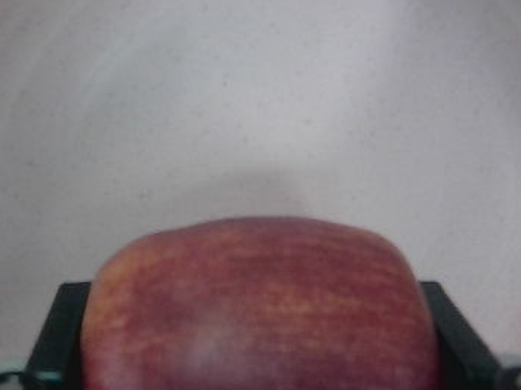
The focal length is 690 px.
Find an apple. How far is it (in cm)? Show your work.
Location: (261, 367)
Endpoints: (82, 361), (437, 361)
Apparent size = 437 - 82 = 355 px
True size: about 6.1 cm
Distance from the camera = focal length * true size / apparent size = 690 * 6.1 / 355 = 11.9 cm
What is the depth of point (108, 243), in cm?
17.6
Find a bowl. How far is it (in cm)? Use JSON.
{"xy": [361, 12], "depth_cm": 15.9}
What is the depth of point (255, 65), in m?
0.16
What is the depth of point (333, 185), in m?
0.17
